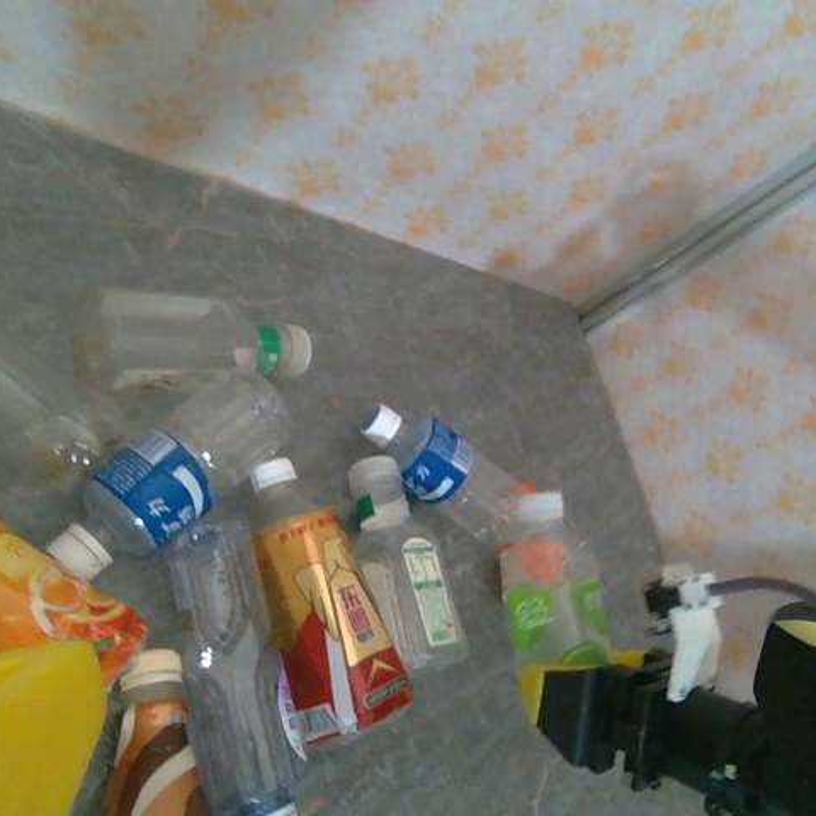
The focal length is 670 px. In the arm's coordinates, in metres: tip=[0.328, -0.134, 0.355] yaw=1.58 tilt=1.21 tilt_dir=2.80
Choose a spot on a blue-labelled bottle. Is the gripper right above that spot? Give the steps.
Blue-labelled bottle: pixel (160, 483)
Going straight down, the gripper lands: left of the picture
Error right in the picture ≈ 0.039 m
Error up in the picture ≈ 0.162 m
Picture right, in the arm's axes = (cos(yaw), sin(yaw)) = (cos(1.58), sin(1.58)) = (-0.009, 1.000)
Picture up, in the arm's axes = (-sin(yaw), cos(yaw)) = (-1.000, -0.009)
Move = error right × picture right + error up × picture up = 0.039 × (-0.009, 1.000) + 0.162 × (-1.000, -0.009) = (-0.162, 0.038) m
Goal = tip + move = (0.328, -0.134) + (-0.162, 0.038) = (0.166, -0.096) m
Distance to move = √((-0.162)² + 0.038²) = 0.166 m
Lined up (within 0.02 m)? 0.166 ≥ 0.02, so no
